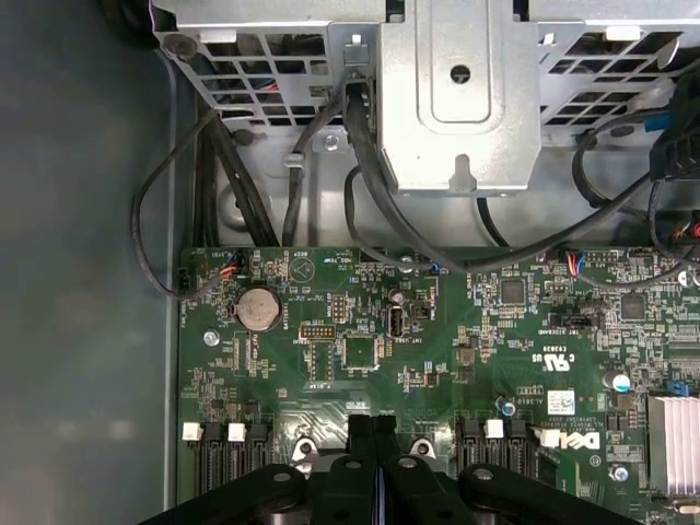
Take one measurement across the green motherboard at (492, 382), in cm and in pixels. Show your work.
Actual span ≈ 24.5 cm
Edges: (179, 370), (692, 391)
Apparent span = √((692 − 179)² + (391 − 370)²) = 513 px
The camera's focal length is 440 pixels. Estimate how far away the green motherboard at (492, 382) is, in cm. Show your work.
Distance = focal length × actual span ÷ apparent span = 440 × 24.5 ÷ 513 = 21.0 cm
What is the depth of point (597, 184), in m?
0.226
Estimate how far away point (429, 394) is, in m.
0.207
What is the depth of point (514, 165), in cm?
13.0
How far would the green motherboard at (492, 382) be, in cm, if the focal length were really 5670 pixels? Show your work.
Distance = focal length × actual span ÷ apparent span = 5670 × 24.5 ÷ 513 = 270.8 cm
